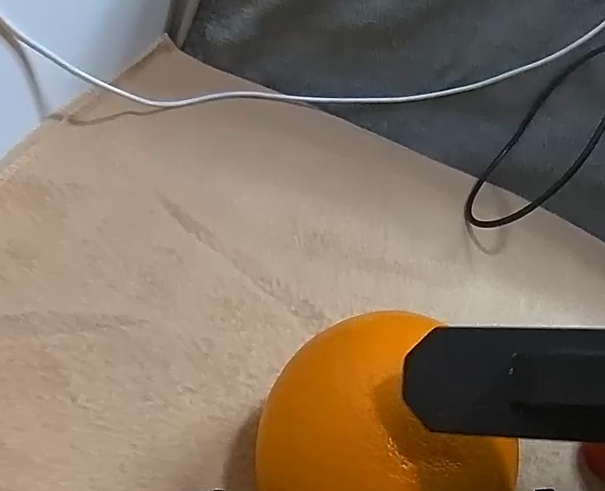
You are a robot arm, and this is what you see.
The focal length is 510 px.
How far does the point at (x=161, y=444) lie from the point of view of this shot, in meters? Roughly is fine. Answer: 0.13 m
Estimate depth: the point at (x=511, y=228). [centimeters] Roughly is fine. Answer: 28 cm
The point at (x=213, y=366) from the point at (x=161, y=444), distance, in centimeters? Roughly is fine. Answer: 3 cm
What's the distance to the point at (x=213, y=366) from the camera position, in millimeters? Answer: 151 mm
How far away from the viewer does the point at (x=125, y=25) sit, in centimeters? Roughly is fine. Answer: 25 cm
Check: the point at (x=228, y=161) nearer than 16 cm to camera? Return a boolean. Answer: false
